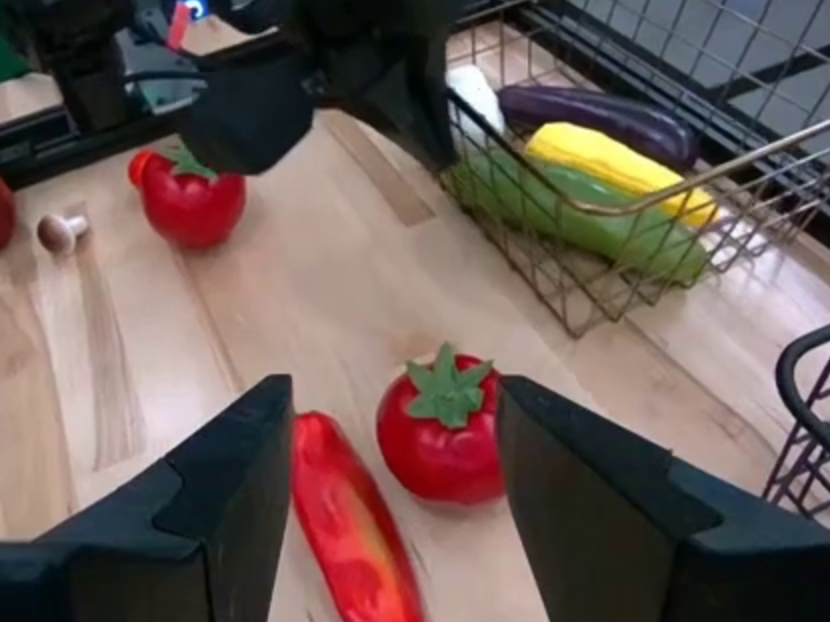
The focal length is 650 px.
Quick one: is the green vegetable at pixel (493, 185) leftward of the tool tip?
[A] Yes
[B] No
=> B
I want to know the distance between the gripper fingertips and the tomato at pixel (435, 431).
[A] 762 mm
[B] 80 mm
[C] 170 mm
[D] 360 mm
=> C
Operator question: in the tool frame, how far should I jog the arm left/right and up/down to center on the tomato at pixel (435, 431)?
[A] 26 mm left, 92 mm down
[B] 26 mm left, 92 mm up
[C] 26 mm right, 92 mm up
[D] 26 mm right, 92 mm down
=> D
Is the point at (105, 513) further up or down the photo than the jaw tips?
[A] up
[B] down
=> B
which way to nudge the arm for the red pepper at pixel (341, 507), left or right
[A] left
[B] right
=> A
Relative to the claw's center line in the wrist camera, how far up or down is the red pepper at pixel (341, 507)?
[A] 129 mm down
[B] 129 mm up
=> A
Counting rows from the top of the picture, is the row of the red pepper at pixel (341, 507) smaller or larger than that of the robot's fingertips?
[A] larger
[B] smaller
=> A
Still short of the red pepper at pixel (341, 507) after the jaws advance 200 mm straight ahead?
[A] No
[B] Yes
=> A
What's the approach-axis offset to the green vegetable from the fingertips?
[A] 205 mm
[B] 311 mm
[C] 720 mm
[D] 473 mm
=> B
